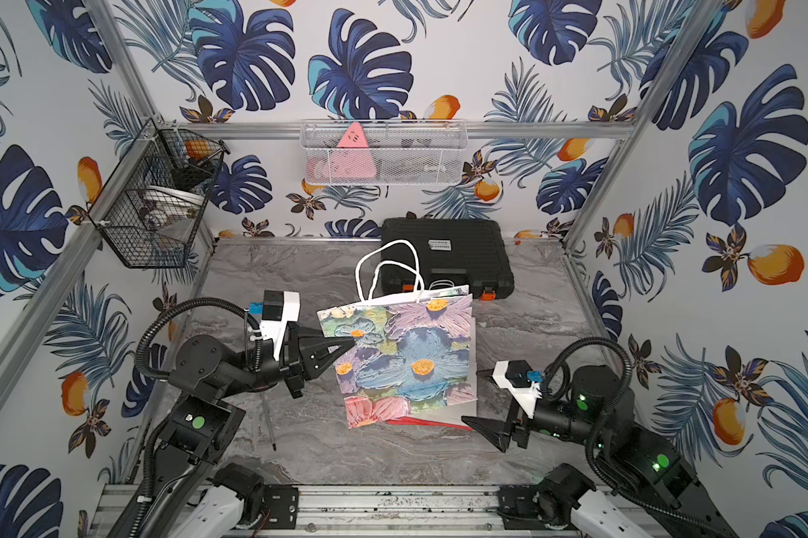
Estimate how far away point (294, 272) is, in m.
1.157
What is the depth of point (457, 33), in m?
0.794
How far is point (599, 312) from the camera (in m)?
1.124
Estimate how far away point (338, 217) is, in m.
1.217
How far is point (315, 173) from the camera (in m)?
0.927
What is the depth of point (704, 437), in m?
0.755
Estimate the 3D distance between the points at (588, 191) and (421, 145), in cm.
52.3
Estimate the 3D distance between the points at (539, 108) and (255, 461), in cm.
106.5
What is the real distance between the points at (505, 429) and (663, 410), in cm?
57.6
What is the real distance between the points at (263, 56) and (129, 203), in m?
0.430
